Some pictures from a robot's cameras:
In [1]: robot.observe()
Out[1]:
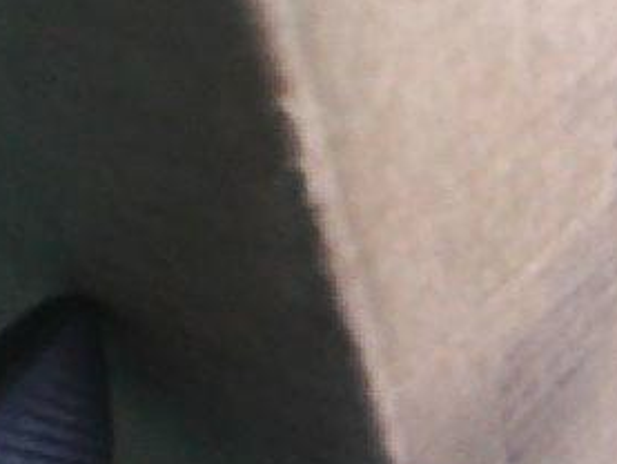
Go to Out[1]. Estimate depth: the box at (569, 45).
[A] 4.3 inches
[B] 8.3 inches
[A]
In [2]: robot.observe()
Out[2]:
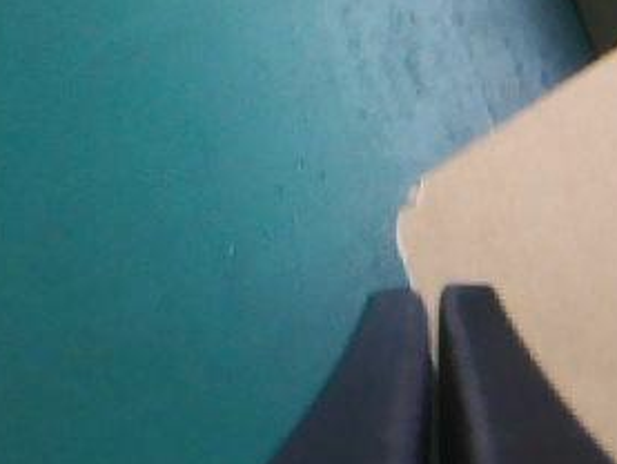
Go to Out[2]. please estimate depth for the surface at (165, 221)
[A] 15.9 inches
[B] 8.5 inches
[A]
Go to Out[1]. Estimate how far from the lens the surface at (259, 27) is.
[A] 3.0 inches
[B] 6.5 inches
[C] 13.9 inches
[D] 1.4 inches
[A]
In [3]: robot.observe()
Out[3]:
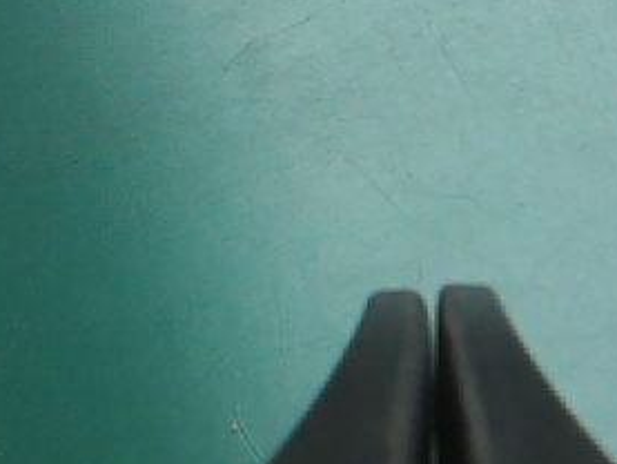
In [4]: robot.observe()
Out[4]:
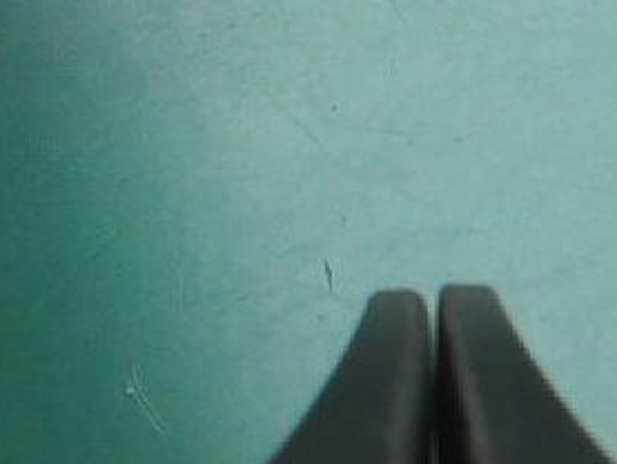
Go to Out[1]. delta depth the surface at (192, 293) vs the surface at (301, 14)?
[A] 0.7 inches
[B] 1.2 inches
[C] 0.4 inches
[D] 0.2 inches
[B]
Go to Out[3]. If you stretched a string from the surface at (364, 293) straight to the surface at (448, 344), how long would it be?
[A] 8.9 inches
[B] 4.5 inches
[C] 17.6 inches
[A]
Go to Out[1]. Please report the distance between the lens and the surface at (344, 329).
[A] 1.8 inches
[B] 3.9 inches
[B]
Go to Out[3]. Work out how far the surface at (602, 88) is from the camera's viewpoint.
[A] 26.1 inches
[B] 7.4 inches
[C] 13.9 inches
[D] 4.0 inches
[C]
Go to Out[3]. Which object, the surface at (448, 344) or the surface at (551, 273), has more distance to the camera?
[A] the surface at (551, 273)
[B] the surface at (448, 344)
[A]
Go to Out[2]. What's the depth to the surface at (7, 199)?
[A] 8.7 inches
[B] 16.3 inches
[B]
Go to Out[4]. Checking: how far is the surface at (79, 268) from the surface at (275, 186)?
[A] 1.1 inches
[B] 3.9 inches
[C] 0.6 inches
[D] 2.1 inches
[D]
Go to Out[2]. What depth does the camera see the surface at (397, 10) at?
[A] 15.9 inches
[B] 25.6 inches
[A]
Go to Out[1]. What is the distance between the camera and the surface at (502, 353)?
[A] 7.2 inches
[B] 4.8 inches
[B]
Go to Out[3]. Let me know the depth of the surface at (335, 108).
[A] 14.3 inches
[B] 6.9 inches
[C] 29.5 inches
[A]
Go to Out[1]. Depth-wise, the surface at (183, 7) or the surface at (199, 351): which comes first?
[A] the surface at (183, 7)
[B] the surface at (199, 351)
[A]
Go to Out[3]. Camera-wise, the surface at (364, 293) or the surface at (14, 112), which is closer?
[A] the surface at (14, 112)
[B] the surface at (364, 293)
[B]
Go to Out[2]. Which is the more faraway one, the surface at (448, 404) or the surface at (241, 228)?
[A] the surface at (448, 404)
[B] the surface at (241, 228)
[B]
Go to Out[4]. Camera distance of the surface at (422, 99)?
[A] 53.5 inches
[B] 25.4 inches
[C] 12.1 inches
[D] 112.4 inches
[C]
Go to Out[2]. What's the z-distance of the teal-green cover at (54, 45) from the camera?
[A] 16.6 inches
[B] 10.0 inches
[A]
